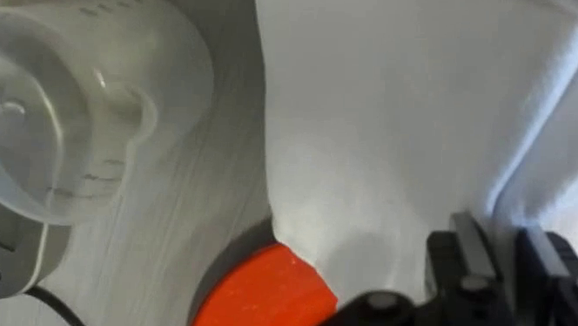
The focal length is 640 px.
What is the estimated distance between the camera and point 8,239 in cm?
36.7

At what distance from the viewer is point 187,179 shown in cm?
33.4

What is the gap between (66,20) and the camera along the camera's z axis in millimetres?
235

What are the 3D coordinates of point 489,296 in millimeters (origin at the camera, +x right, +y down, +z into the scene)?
(39, 26, 120)

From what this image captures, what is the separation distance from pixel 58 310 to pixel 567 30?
1.160 ft

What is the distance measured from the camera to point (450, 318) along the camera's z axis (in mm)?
113

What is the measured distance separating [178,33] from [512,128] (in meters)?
0.17

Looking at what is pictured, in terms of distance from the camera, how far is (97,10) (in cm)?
25.4

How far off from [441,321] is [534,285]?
4.1 cm

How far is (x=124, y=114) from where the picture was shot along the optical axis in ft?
0.78

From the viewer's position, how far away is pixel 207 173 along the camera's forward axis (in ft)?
1.08

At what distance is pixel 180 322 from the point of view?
376 millimetres

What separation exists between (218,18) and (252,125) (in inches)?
1.98

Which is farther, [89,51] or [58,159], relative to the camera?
[58,159]

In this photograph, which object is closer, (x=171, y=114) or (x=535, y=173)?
(x=535, y=173)

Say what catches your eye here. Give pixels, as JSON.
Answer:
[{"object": "white towel", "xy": [373, 71]}]

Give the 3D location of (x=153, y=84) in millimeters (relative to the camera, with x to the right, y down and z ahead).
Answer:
(-49, -29, 248)

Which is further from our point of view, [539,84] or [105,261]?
[105,261]
